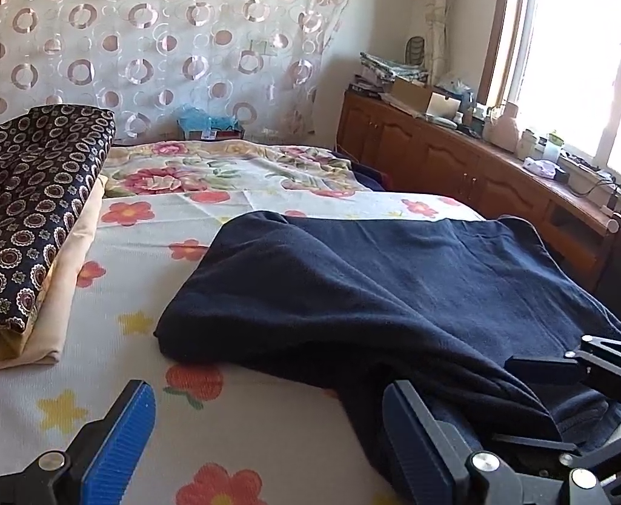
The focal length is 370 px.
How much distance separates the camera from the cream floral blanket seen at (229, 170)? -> Roughly 1199 mm.
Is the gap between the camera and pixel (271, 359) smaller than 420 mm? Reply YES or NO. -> YES.
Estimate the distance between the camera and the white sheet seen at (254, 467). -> Roughly 159 mm.
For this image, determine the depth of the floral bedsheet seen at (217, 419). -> Roughly 179 mm.
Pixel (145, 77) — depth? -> Roughly 1670 mm.
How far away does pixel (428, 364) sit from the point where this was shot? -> Roughly 183 mm.
